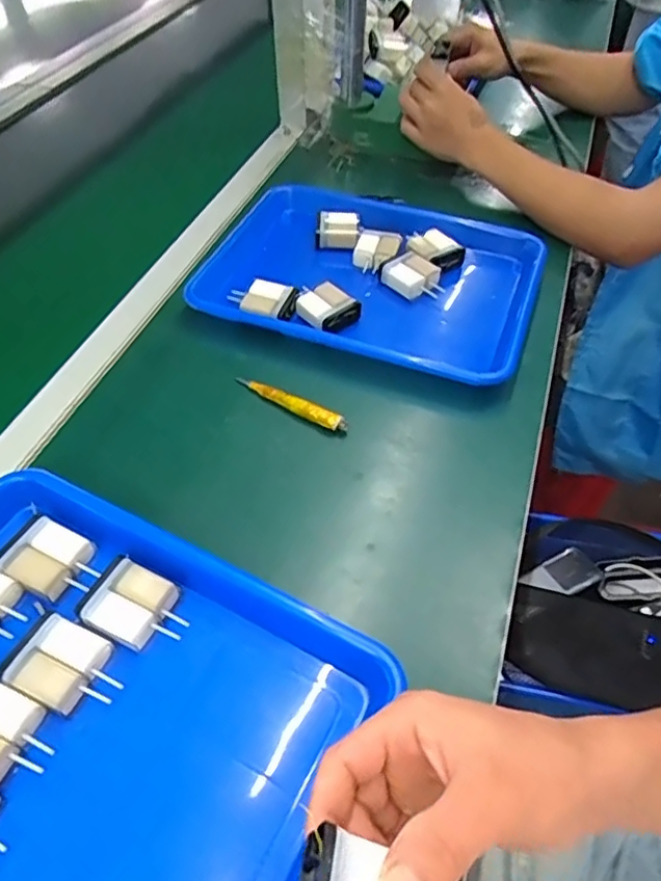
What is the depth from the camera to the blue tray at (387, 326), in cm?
66.8
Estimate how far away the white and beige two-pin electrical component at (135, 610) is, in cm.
40.8
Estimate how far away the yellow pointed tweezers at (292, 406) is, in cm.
56.0
